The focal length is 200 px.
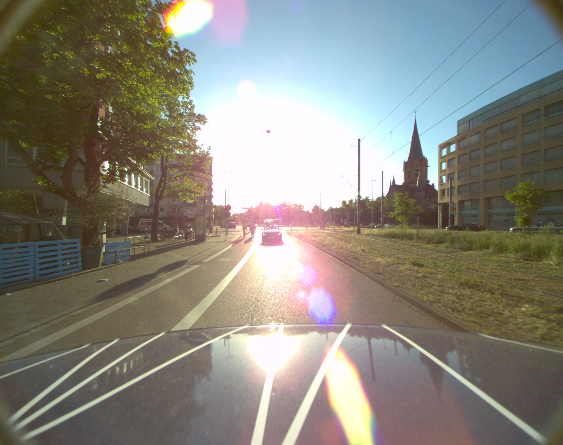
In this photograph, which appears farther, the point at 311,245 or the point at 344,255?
the point at 311,245

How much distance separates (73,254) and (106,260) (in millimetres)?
2868

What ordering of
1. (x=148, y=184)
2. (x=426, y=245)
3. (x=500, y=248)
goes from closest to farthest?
(x=500, y=248) < (x=426, y=245) < (x=148, y=184)

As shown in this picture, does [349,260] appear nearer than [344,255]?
Yes

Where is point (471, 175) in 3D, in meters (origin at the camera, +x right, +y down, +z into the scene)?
(41.34, -10.71, 43.25)

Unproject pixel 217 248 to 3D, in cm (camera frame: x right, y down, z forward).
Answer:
(-452, 162, 1374)

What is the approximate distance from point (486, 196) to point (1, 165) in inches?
2621

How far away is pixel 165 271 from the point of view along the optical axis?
725cm

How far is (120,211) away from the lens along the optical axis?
23.0 feet

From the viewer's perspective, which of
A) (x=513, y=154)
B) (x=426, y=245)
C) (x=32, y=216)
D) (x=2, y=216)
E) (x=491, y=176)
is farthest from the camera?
(x=491, y=176)

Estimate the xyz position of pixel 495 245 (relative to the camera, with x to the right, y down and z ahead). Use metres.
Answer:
(9.67, 0.95, 8.97)

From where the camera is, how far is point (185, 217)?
5863cm

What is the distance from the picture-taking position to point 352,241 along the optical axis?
15492mm

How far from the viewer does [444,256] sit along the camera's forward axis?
898cm

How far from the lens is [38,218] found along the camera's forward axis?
707cm

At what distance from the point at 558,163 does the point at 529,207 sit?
29.4 meters

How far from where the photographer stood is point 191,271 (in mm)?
7408

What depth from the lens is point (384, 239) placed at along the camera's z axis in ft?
55.1

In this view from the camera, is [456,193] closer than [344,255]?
No

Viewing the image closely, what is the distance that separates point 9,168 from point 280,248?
19.5m

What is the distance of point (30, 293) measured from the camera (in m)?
4.72

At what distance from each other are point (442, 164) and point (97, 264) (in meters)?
68.3

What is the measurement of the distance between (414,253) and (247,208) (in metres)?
55.3
